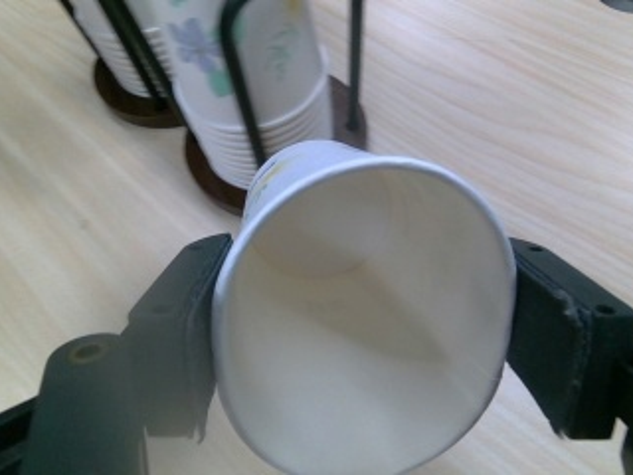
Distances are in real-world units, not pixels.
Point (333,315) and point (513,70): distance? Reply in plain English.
Point (333,315) and point (513,70) sit about 220 millimeters from each other.

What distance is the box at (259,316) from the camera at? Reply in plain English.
I don't see any box in this image.

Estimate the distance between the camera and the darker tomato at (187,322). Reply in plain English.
I don't see a darker tomato.

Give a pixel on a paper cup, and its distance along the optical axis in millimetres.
(362,317), 132 millimeters

